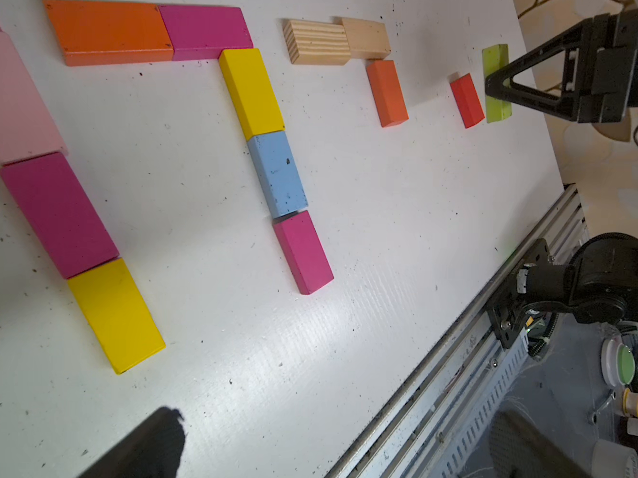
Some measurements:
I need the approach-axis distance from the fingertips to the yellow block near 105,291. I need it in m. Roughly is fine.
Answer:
0.09 metres
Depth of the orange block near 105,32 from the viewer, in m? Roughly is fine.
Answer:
0.19 metres
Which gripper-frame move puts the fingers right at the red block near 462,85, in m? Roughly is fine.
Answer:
Right: 0.16 metres, up: 0.07 metres and forward: 0.39 metres
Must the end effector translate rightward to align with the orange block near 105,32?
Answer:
No
